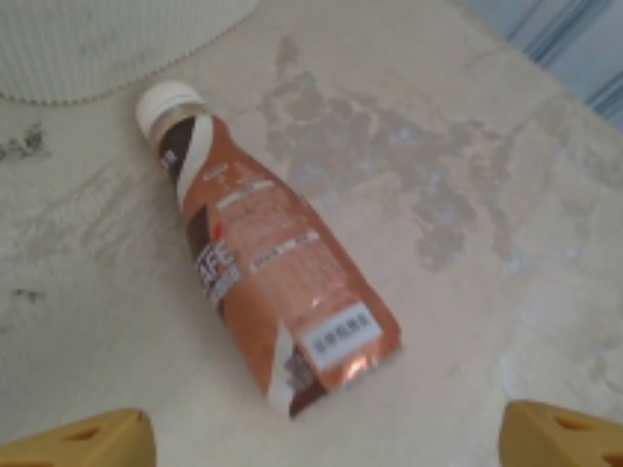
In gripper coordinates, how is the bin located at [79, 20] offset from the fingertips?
10.0 cm left / 7.1 cm up / 14.5 cm forward
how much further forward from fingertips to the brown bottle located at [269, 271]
Around 8.7 cm
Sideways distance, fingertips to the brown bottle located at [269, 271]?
2.0 cm left
